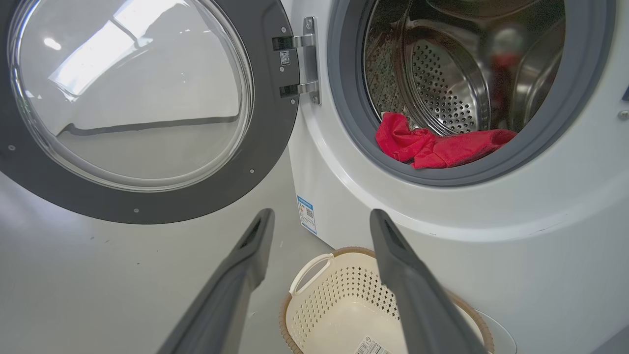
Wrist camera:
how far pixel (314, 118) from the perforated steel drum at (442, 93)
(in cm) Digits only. 36.2
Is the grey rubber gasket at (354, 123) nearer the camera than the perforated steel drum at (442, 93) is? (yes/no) Yes.
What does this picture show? A gripper's two fingers point toward an open white front-loading washing machine with red fabric at its opening and a cream basket on the floor below.
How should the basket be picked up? Grasp it by the handle on its rim and lift it gently, keeping it level.
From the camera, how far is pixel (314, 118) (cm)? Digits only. 47.7
